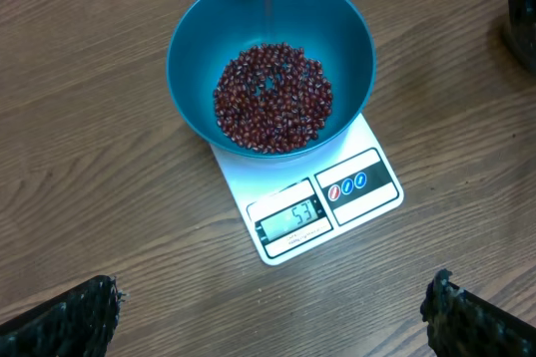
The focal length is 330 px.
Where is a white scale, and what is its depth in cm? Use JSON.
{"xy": [310, 194], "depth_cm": 31.3}
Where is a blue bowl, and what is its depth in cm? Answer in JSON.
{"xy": [225, 25], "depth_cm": 29.8}
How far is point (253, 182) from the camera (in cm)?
31.5
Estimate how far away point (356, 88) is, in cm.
27.5
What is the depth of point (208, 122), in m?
0.29
